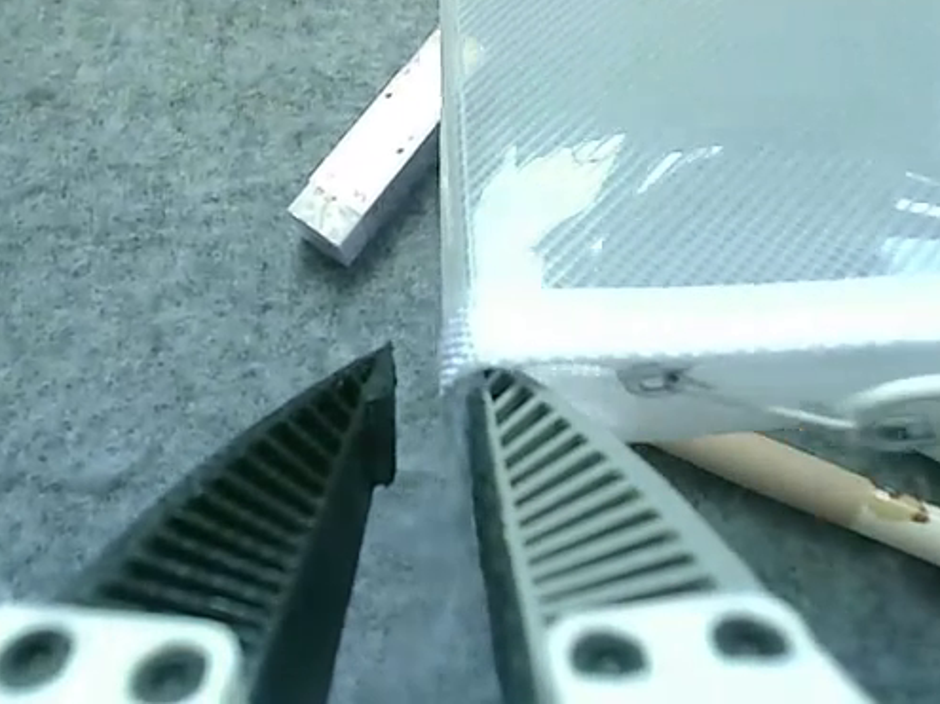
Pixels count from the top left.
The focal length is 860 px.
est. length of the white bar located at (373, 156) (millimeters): 46
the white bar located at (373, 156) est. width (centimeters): 2.0
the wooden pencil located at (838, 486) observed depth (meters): 0.163
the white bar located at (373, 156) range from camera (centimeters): 19.4
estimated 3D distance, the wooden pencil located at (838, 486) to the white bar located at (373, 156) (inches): 4.6
